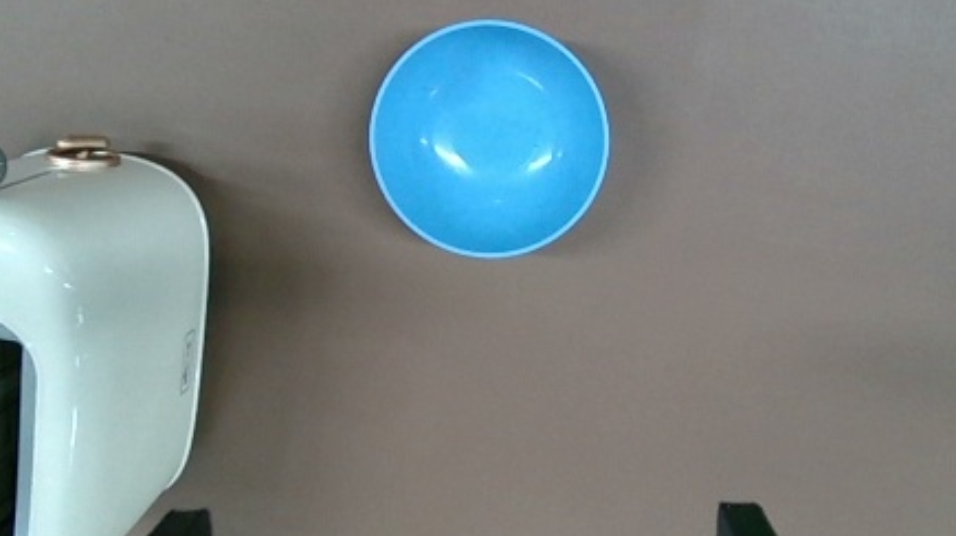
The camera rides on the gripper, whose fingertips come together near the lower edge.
How far laterally do the gripper fingers have to travel to be aligned with the white toaster at column 56, row 288?
(1) right 8 in
(2) left 8 in
-> (2)
how far is the hand from the bright blue bowl at column 488, row 124 at the finger tips
(1) 117 in
(2) 14 in
(3) 29 in
(4) 58 in
-> (2)
would 5.6 in of forward travel leave the gripper short of the white toaster at column 56, row 288
(1) No
(2) Yes
-> (2)
